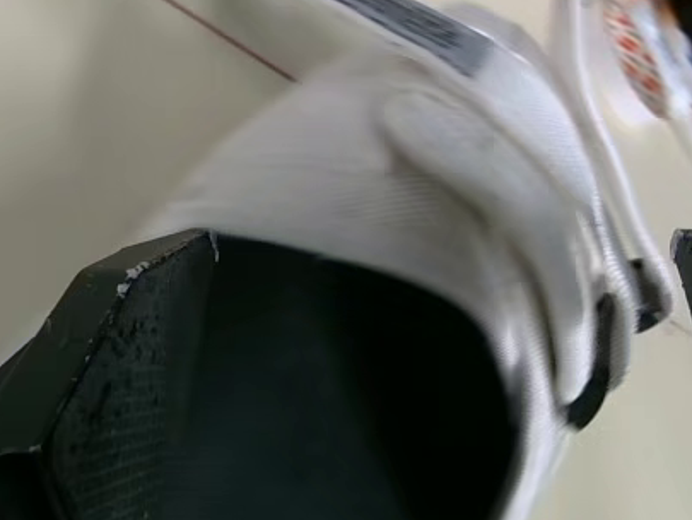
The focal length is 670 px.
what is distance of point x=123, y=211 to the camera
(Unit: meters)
0.129 m
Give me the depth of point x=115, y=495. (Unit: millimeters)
71 mm
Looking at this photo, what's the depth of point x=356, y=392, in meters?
0.131 m
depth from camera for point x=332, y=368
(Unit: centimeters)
12.9 cm
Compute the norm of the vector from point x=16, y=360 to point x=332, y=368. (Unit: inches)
2.7 in
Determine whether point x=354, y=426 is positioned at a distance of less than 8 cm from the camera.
no
